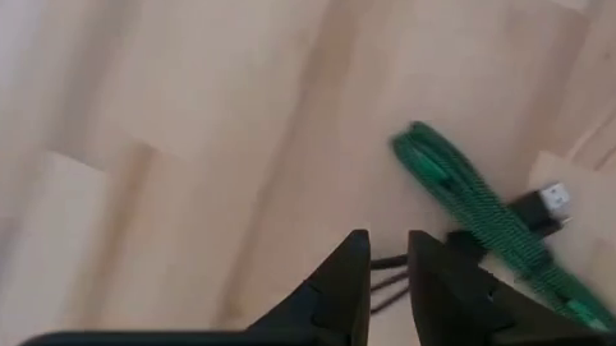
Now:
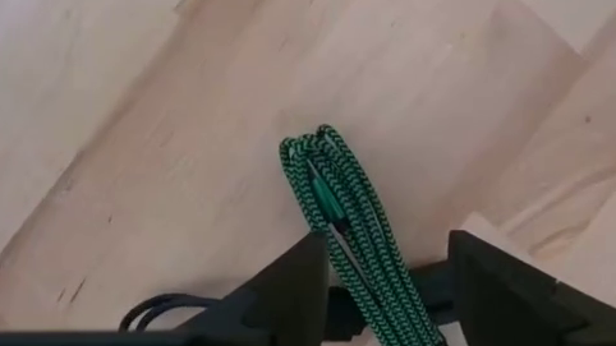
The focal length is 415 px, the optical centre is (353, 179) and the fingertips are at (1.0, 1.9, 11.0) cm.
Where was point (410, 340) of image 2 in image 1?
[525, 253]
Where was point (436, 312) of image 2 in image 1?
[538, 229]
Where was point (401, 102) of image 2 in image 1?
[461, 86]
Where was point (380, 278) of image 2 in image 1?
[487, 217]
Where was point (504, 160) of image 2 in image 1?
[551, 106]
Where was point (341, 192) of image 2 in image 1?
[441, 159]
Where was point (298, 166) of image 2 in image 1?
[405, 152]
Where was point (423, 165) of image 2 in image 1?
[492, 125]
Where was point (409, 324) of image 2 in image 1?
[521, 243]
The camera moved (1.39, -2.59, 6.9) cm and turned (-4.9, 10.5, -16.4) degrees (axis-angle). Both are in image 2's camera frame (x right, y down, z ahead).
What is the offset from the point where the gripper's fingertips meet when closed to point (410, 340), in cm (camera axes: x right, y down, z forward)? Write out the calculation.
Match in image 1: (525, 253)
Lens distortion: small
Without the rotation = (525, 253) rotated by (4.9, -10.5, 16.4) degrees = (420, 246)
Shift in y = 246 - 340 = -94 px
Pixels from centre = 246 - 179 = 67 px
Depth = (focal length * move down - pixels from centre * move ahead) / shift = (415 * (-2.59) - 67 * 6.9) / (-94) = (-1074.85 - 462.3) / (-94) = -1537.15 / (-94) = 16.4 cm
Right of the camera = (x - centre x) * depth / focal length = (410 - 353) * 16.4 / 415 = 2.3 cm
Down from the camera = (y - centre y) * depth / focal length = (340 - 179) * 16.4 / 415 = 6.4 cm
Offset = (right, down, depth) - fingertips = (2.3, 6.4, 16.4) - (1.0, 1.9, 11.0) = (1.3, 4.5, 5.4) cm
Between the fingers? no
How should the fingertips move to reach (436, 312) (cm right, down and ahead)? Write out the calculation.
Match in image 1: (538, 229)
Lens distortion: small
Without the rotation = (538, 229) rotated by (4.9, -10.5, 16.4) degrees = (437, 228)
Shift in y = 228 - 312 = -84 px
Pixels from centre = 228 - 179 = 49 px
Depth = (focal length * move down - pixels from centre * move ahead) / shift = (415 * (-2.59) - 49 * 6.9) / (-84) = (-1074.85 - 338.1) / (-84) = -1412.95 / (-84) = 16.8 cm
Right of the camera = (x - centre x) * depth / focal length = (436 - 353) * 16.8 / 415 = 3.4 cm
Down from the camera = (y - centre y) * depth / focal length = (312 - 179) * 16.8 / 415 = 5.4 cm
Offset = (right, down, depth) - fingertips = (3.4, 5.4, 16.8) - (1.0, 1.9, 11.0) = (2.4, 3.5, 5.8) cm
Between the fingers? no
